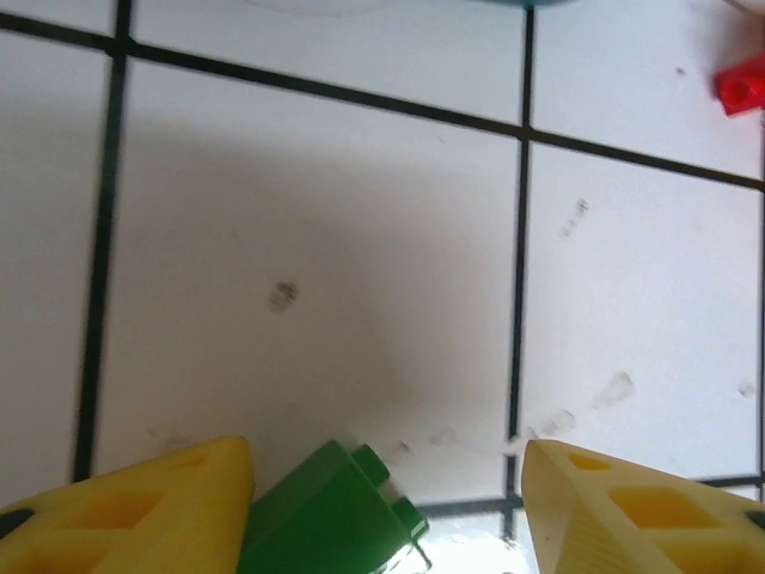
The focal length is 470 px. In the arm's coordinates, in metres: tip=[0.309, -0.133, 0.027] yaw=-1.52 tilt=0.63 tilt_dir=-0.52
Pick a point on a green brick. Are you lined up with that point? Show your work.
Green brick: at (329, 513)
Where the gripper would land if lowered straight down: (362, 442)
Offset right in the picture ≈ -0.011 m
Offset up in the picture ≈ -0.009 m
Picture right, in the arm's axes = (cos(yaw), sin(yaw)) = (cos(-1.52), sin(-1.52)) = (0.051, -0.999)
Picture up, in the arm's axes = (-sin(yaw), cos(yaw)) = (0.999, 0.051)
Move = offset right × picture right + offset up × picture up = -0.011 × (0.051, -0.999) + (-0.009) × (0.999, 0.051) = (-0.010, 0.011) m
Target = tip + move = (0.309, -0.133) + (-0.010, 0.011) = (0.299, -0.122) m
Distance to move = √((-0.010)² + 0.011²) = 0.015 m
Lined up (within 0.02 m)? 0.015 < 0.02, so yes
